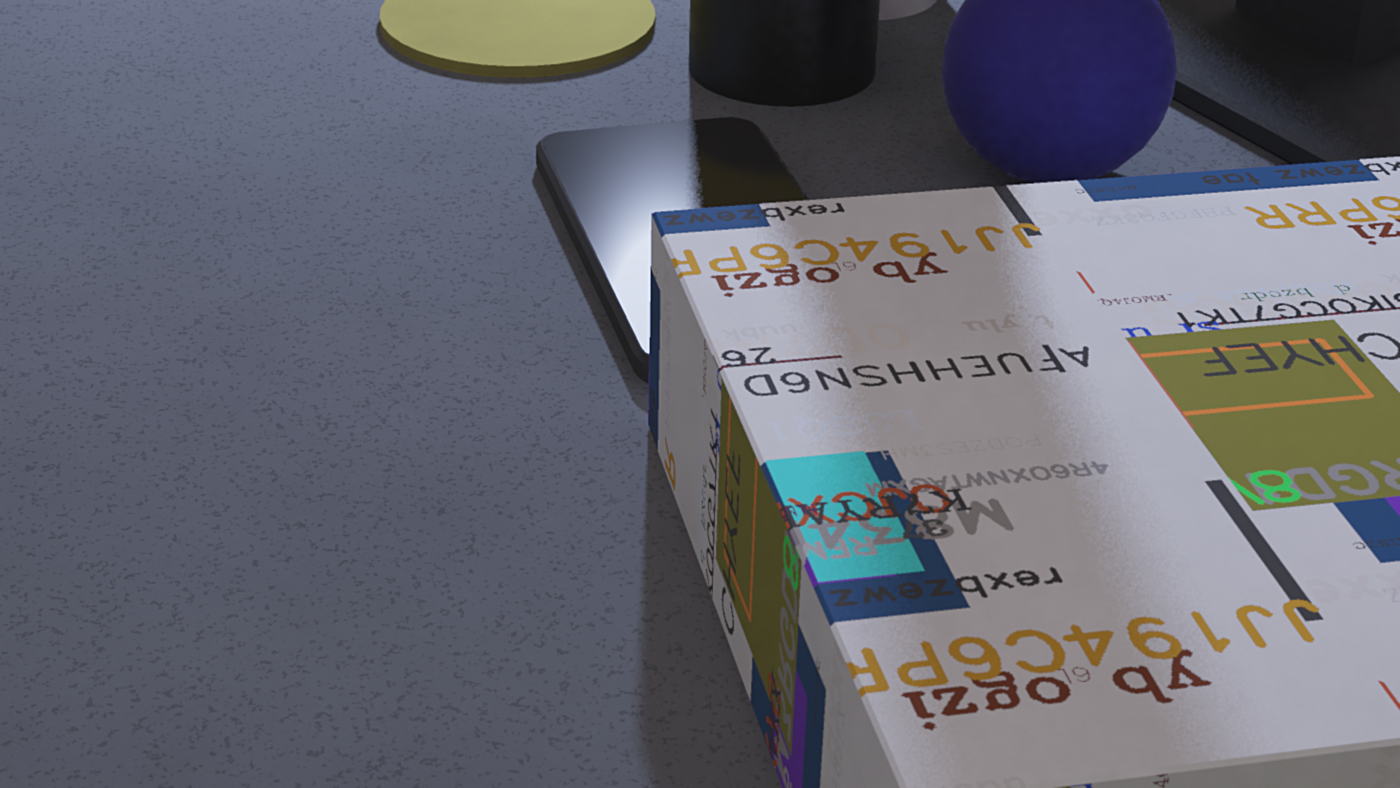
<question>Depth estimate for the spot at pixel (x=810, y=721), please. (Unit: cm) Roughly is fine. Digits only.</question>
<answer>43</answer>
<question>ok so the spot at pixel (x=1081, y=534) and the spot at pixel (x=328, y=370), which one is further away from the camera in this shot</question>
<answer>spot at pixel (x=328, y=370)</answer>
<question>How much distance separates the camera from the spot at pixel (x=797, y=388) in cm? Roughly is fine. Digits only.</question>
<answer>48</answer>
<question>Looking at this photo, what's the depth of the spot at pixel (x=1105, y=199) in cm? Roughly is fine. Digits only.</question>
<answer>56</answer>
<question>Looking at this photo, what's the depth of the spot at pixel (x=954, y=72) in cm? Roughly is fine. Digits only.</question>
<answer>68</answer>
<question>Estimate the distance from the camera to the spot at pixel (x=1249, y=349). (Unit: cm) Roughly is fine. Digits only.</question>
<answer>50</answer>
